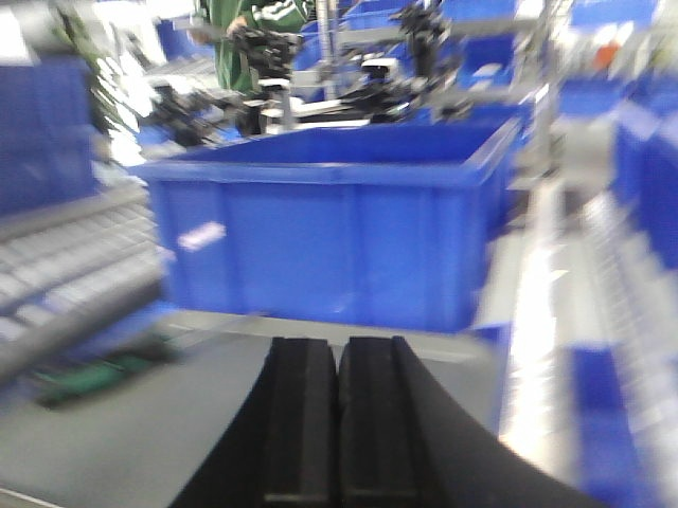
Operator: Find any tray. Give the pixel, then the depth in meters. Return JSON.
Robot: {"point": [201, 424], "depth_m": 0.38}
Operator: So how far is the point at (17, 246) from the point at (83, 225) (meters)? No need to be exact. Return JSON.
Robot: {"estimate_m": 0.15}
